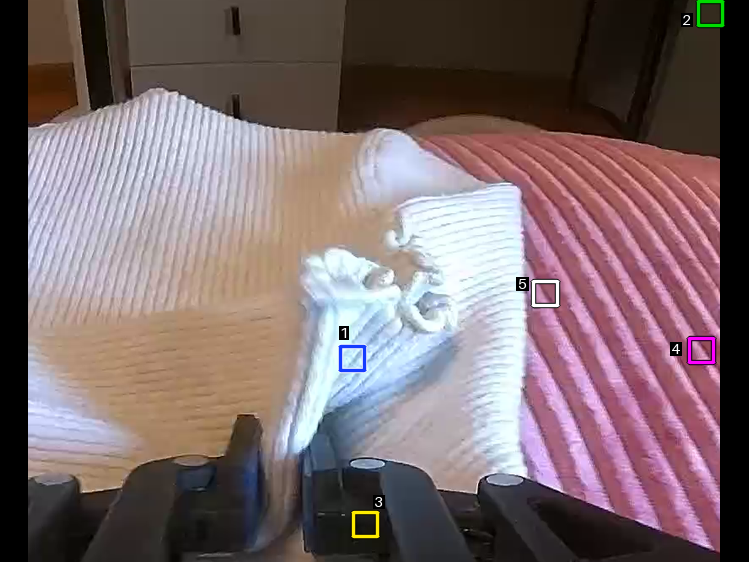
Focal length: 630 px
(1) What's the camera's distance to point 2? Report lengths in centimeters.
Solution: Roughly 107.5 centimetres.
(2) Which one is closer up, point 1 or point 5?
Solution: Point 1.
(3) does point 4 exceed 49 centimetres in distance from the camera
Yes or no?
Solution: No.
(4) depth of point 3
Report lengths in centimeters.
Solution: Roughly 9.2 centimetres.
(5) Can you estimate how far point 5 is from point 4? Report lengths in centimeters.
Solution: Roughly 6.0 centimetres.
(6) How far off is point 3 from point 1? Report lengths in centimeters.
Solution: Roughly 4.8 centimetres.
